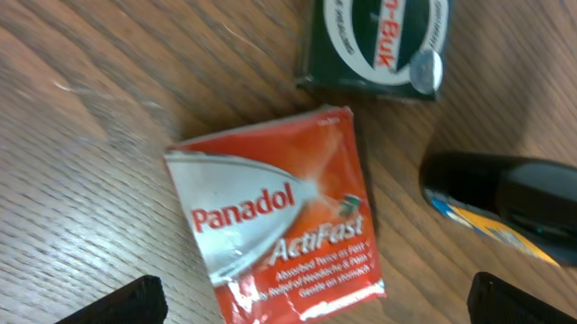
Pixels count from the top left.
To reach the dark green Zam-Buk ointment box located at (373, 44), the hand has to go right.
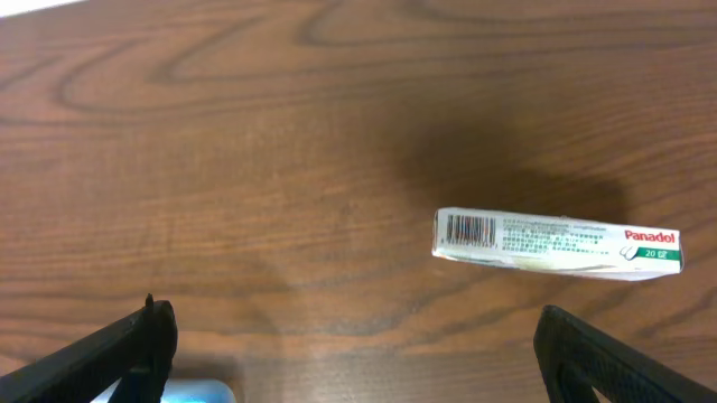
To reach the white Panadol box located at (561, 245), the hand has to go right.
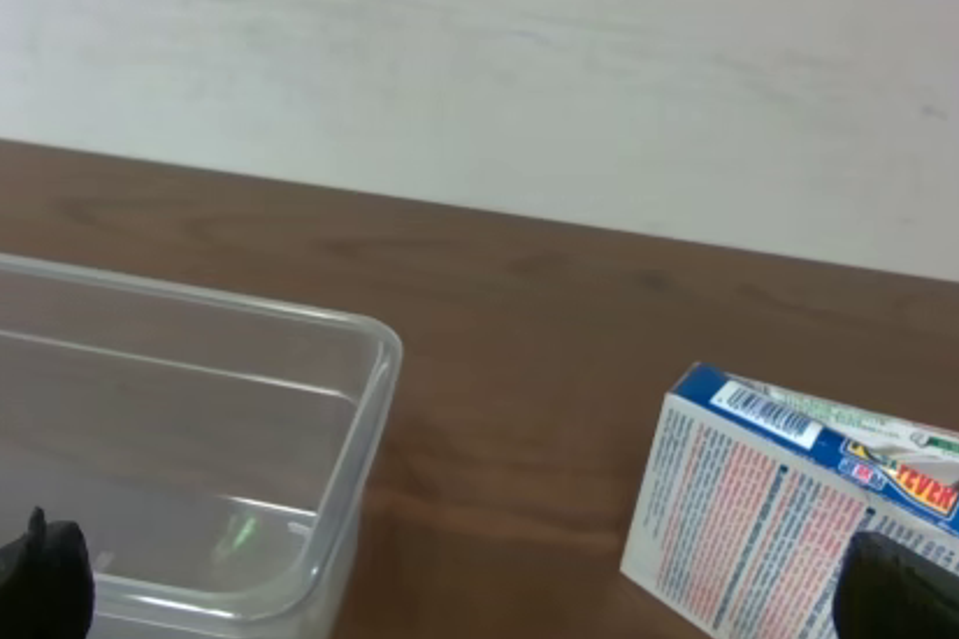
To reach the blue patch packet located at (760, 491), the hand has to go right.
